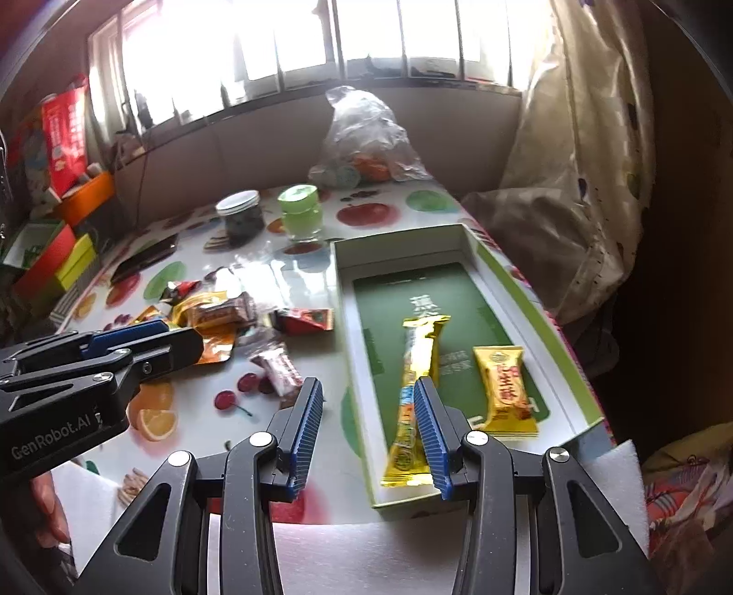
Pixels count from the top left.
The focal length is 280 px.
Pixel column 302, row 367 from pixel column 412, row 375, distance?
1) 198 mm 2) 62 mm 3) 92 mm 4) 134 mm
3) 92 mm
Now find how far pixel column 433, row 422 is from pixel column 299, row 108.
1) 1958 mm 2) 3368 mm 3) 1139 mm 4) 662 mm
4) 662 mm
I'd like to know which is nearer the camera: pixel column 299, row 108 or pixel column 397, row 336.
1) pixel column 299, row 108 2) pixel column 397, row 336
2) pixel column 397, row 336
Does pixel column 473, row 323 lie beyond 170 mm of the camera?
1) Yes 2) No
1) Yes
